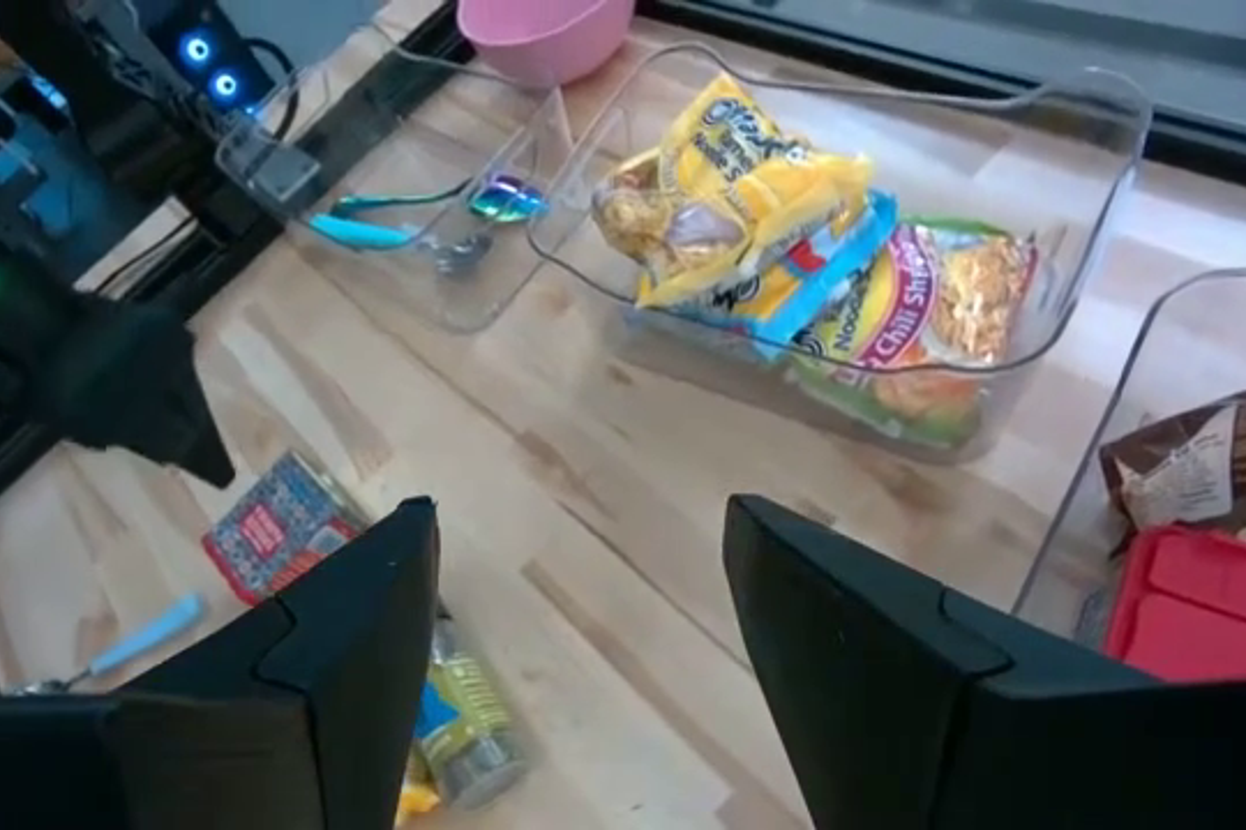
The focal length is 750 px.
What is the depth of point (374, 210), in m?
0.64
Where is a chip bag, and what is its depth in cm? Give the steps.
Position in the image: (732, 192)
Edges: (639, 287), (802, 139)
Size in the image = sqrt((802 - 639)^2 + (287 - 139)^2) = 220 px
Real size ≈ 10.4 cm
Distance = focal length * real size / size in the image = 750 * 10.4 / 220 = 35.5 cm
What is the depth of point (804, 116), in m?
0.52
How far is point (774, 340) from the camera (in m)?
0.36
